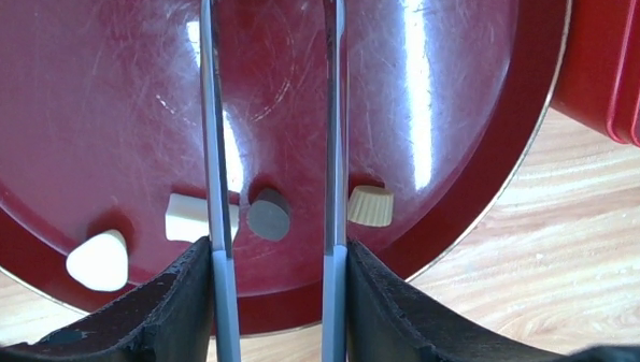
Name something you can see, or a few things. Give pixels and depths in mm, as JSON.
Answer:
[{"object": "round dark-red plate", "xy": [486, 91], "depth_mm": 238}, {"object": "pale block", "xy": [188, 216], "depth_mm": 226}, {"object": "red box", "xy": [616, 59], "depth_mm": 188}]

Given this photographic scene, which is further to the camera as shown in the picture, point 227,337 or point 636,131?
point 636,131

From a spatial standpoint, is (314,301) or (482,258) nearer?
(314,301)

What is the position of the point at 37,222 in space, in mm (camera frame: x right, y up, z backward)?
(-153, -23, -238)

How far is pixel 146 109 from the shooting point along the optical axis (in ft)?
0.719

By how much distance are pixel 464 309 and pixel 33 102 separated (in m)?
0.276

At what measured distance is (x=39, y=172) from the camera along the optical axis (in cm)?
22.6

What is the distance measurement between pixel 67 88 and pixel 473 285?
256mm

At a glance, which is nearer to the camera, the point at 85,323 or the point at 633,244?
the point at 85,323

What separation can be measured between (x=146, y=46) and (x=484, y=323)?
26.6 cm

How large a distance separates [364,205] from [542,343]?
7.32 inches

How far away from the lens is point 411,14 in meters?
0.218

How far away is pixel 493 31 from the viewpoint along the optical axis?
22.6cm

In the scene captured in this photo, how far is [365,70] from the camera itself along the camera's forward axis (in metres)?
0.226

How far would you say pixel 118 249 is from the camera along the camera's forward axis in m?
0.231

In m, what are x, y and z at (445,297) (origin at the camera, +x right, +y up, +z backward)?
(0.079, -0.074, -0.299)

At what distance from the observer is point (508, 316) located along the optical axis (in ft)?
1.027

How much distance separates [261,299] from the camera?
271 mm
